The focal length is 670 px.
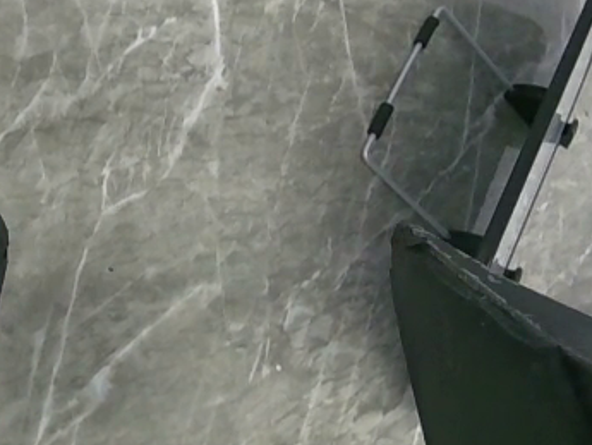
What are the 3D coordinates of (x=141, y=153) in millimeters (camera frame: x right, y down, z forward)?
(-91, -40, 387)

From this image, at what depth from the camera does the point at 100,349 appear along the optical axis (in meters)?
0.374

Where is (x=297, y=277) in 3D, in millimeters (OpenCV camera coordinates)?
(0, 36, 457)

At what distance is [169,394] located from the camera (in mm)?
401

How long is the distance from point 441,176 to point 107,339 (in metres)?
0.294

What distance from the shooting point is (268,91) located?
442mm

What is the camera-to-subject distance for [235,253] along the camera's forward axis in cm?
42.7

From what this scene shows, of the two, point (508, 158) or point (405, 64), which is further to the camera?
point (508, 158)

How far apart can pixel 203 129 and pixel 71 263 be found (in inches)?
4.53

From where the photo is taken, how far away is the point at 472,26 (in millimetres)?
566

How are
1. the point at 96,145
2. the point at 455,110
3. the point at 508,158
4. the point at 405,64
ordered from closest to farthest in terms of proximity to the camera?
the point at 96,145 < the point at 405,64 < the point at 455,110 < the point at 508,158

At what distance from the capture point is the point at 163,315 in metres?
0.398

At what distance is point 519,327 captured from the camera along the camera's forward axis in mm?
93

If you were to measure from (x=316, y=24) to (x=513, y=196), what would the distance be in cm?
25.6

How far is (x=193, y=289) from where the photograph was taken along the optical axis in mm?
409

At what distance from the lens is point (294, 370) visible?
456 millimetres

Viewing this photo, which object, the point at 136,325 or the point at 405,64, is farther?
the point at 405,64

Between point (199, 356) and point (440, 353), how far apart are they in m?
0.309

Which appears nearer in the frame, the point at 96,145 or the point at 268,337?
the point at 96,145

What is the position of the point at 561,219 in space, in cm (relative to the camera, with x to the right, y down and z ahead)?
(23.9, -0.5, 63.8)

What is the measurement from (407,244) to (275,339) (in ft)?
1.041

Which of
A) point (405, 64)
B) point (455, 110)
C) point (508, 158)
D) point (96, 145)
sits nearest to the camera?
point (96, 145)

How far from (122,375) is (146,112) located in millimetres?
152
